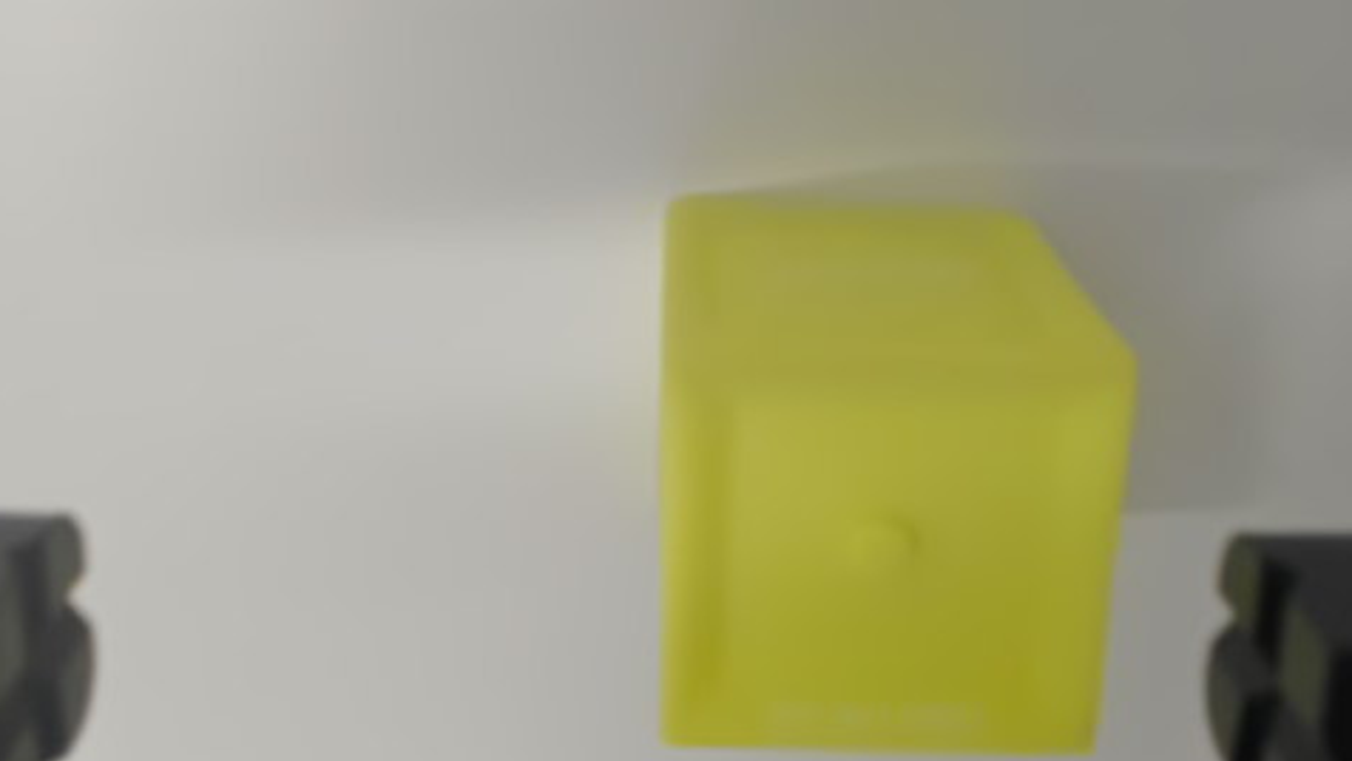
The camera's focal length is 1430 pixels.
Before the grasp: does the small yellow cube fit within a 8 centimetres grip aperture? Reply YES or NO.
YES.

